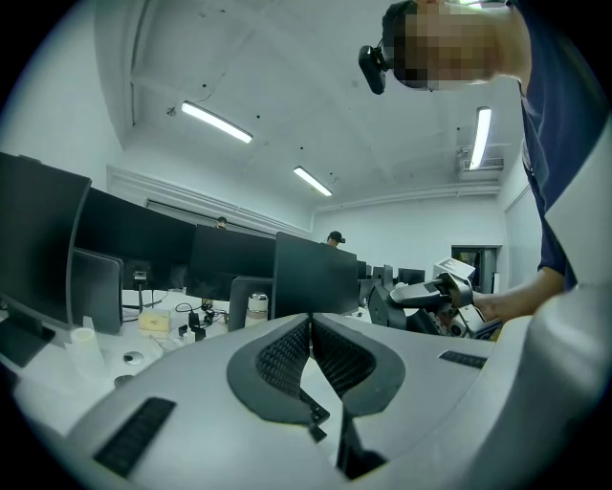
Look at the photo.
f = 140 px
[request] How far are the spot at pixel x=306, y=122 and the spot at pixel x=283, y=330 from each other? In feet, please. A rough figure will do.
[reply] ~10ft
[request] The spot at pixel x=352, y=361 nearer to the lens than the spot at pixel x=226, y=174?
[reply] yes
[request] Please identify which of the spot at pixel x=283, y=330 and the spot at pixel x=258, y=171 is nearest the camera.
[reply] the spot at pixel x=283, y=330
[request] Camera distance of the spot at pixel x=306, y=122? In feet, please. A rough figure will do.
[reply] ~7ft
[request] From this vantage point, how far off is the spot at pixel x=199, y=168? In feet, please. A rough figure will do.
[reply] ~8ft
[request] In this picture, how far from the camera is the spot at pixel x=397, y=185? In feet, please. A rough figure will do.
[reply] ~10ft
